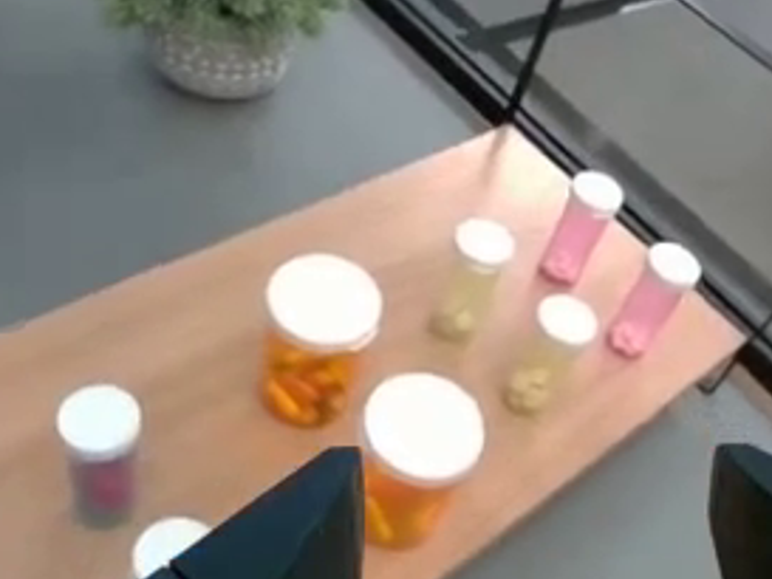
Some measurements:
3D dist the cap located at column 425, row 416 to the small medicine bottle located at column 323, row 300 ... 6 cm
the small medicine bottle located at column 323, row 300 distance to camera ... 36 cm
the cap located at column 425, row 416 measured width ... 5 cm
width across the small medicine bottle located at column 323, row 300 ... 4 cm
